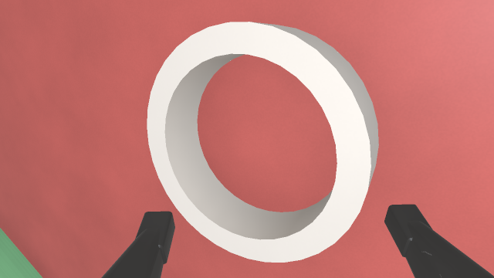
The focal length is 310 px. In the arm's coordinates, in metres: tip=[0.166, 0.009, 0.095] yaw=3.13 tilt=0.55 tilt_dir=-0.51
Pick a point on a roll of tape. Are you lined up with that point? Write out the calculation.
Roll of tape: at (200, 181)
Where the gripper would land: (312, 173)
Gap right in the picture ≈ -0.054 m
Gap up in the picture ≈ -0.009 m
Picture right, in the arm's axes = (cos(yaw), sin(yaw)) = (cos(3.13), sin(3.13)) = (-1.000, 0.012)
Picture up, in the arm's axes = (-sin(yaw), cos(yaw)) = (-0.012, -1.000)
Move = gap right × picture right + gap up × picture up = -0.054 × (-1.000, 0.012) + (-0.009) × (-0.012, -1.000) = (0.054, 0.008) m
Goal = tip + move = (0.166, 0.009) + (0.054, 0.008) = (0.220, 0.017) m
Length of the move = √(0.054² + 0.008²) = 0.055 m
Lined up (within 0.02 m)? 0.055 ≥ 0.02, so no
